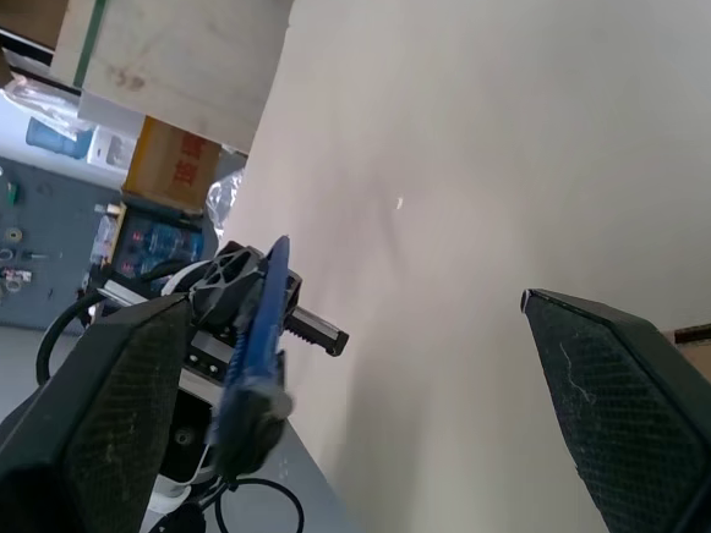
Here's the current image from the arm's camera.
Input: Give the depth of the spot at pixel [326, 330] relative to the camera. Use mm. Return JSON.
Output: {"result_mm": 243}
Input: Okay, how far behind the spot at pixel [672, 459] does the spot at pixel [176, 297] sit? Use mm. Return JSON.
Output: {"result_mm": 35}
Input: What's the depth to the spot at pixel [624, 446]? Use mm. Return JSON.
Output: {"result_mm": 70}
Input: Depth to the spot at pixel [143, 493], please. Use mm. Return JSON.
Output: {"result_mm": 75}
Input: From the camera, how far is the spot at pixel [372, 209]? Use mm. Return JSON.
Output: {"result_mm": 405}
